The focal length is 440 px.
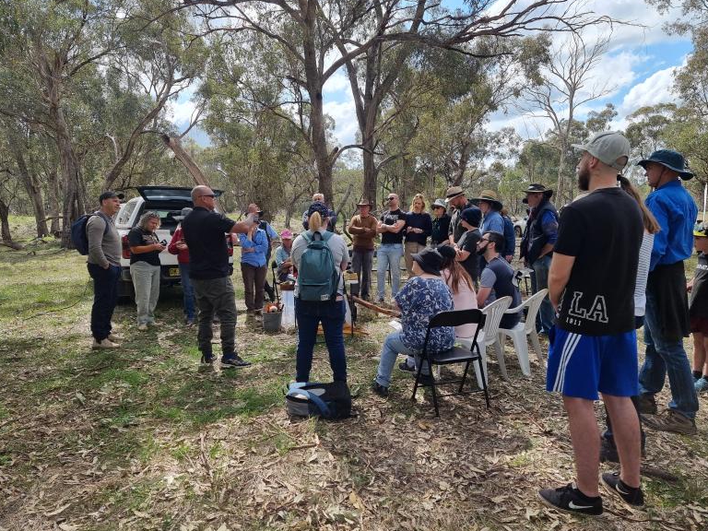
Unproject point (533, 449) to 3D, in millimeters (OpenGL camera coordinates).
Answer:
(1272, -1306, -3097)

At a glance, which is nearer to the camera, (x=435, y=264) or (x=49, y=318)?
(x=435, y=264)

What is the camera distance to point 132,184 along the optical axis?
3057cm

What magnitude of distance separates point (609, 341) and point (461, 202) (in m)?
4.10

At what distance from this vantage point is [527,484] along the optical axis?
269 centimetres

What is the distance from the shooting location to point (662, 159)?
10.2 feet

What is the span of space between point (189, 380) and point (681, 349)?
13.9 feet

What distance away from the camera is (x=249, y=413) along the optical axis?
365 cm

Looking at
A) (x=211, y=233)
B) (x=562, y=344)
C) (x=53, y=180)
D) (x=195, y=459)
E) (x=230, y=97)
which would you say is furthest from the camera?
(x=53, y=180)

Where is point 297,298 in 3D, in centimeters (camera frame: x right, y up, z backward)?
(-49, -28, -372)

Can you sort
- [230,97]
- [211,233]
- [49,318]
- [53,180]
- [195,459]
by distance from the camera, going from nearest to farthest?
1. [195,459]
2. [211,233]
3. [49,318]
4. [230,97]
5. [53,180]

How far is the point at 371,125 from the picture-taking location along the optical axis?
15.5 m

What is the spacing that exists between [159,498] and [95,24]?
70.2ft

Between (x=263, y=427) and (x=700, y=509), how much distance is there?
2.83 metres

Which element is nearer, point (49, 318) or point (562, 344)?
point (562, 344)

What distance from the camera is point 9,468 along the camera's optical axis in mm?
2838

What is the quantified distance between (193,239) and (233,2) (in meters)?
6.90

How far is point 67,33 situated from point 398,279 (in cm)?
1821

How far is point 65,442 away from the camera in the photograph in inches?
126

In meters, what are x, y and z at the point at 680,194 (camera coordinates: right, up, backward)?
(2.32, 0.50, -3.11)

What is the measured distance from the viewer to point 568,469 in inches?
112

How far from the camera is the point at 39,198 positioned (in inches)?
1051

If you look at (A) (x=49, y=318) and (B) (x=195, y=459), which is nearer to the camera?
(B) (x=195, y=459)
